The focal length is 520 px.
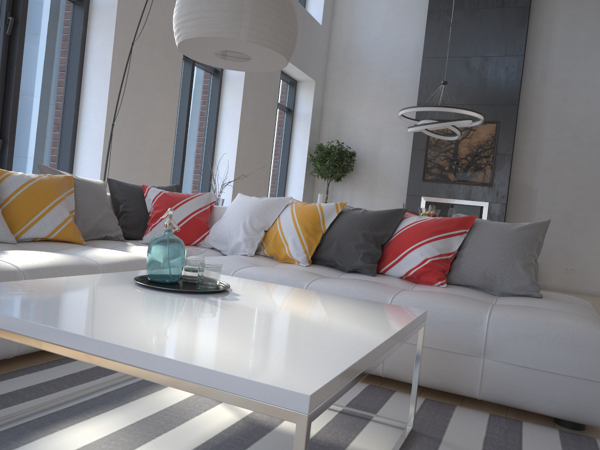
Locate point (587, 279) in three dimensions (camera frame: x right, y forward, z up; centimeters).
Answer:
(419, 758, -80)

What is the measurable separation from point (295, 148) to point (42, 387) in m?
7.43

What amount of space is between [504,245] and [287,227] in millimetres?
1241

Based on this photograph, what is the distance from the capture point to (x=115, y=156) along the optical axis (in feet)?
16.0

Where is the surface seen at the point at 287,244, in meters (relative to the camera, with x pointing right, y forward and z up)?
(-0.08, 3.15, -0.12)

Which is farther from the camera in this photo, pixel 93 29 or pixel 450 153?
pixel 450 153

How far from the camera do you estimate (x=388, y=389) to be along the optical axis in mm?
2288

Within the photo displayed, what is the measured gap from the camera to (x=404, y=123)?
8.71m

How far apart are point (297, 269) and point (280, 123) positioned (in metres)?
6.43

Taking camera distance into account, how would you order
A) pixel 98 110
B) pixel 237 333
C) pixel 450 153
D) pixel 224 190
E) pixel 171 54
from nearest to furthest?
pixel 237 333 → pixel 98 110 → pixel 171 54 → pixel 224 190 → pixel 450 153

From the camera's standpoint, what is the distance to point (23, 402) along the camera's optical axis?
1.73 meters

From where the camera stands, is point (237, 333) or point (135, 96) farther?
point (135, 96)

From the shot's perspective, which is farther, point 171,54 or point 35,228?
point 171,54

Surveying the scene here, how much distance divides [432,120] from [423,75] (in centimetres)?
248

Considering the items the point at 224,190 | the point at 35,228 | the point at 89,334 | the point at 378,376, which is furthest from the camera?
the point at 224,190

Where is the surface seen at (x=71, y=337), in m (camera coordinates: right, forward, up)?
(-0.47, 1.08, -0.23)

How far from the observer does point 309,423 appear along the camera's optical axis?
871mm

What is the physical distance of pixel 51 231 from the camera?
277 centimetres

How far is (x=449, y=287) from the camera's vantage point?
2728mm

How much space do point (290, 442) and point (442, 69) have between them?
24.8ft

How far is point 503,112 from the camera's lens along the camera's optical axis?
7.79 metres

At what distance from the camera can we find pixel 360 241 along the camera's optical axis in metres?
2.98

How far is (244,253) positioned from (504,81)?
20.2ft
